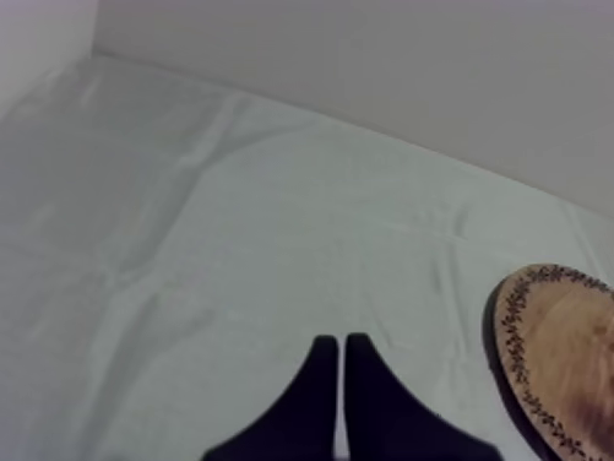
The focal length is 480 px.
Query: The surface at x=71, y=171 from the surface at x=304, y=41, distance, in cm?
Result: 31.6
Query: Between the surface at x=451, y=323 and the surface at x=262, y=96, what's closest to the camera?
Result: surface at x=451, y=323
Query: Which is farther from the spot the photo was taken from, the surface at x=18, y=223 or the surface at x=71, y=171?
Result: surface at x=71, y=171
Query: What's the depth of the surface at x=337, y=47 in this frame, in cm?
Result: 55.1
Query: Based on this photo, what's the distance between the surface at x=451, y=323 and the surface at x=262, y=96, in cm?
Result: 37.9
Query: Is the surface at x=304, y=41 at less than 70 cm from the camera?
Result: yes
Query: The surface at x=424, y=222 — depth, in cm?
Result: 47.7
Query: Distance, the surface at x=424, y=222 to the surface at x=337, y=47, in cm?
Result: 24.4
